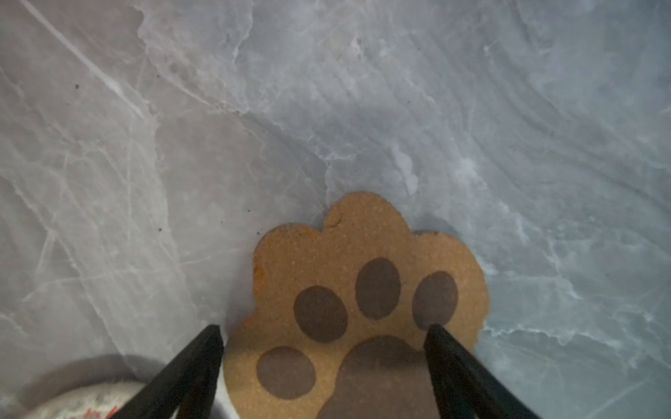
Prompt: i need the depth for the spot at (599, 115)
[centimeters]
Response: Its depth is about 12.2 centimeters.

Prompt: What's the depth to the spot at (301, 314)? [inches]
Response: Close to 4.0 inches.

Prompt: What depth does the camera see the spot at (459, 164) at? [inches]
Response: About 4.6 inches.

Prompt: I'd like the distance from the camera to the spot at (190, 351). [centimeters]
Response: Roughly 7.8 centimeters from the viewpoint.

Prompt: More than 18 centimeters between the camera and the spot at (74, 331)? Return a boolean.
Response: False

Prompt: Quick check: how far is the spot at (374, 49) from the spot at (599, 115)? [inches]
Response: My estimate is 4.8 inches.

